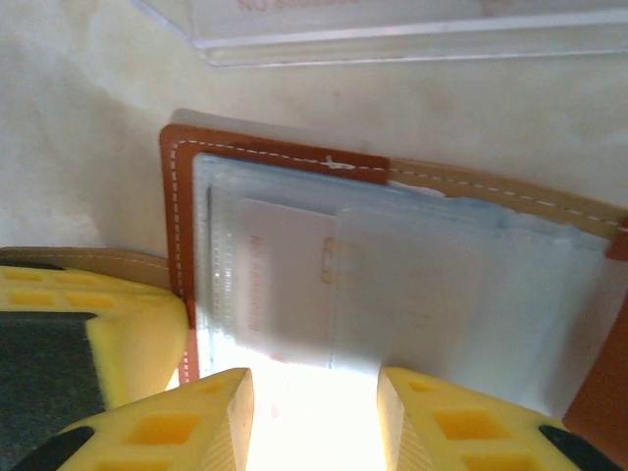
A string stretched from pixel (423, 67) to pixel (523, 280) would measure 51mm.
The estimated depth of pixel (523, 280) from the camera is 86mm.
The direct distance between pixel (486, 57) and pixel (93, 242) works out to 122mm.
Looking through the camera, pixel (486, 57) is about 73mm away.
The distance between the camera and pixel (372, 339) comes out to 104mm.
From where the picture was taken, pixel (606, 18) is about 65mm away.
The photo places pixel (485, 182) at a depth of 81mm.
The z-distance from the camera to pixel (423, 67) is 77mm.
